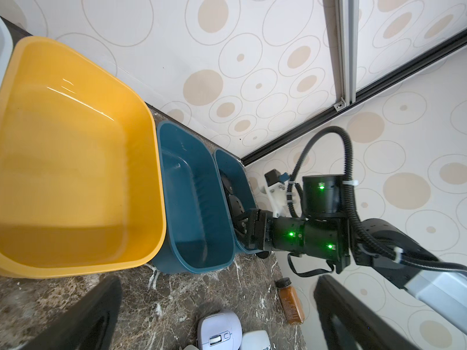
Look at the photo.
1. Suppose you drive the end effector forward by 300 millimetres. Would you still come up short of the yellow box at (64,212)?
No.
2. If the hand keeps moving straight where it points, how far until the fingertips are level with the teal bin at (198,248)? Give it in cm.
Something like 21.1 centimetres.
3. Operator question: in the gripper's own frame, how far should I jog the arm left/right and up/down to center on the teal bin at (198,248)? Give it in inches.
The sideways and vertical offset from the gripper's axis to the teal bin at (198,248) is 1.3 inches left and 7.8 inches down.
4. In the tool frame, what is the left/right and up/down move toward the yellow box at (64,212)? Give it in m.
The gripper should go 0.170 metres left and 0.045 metres down.
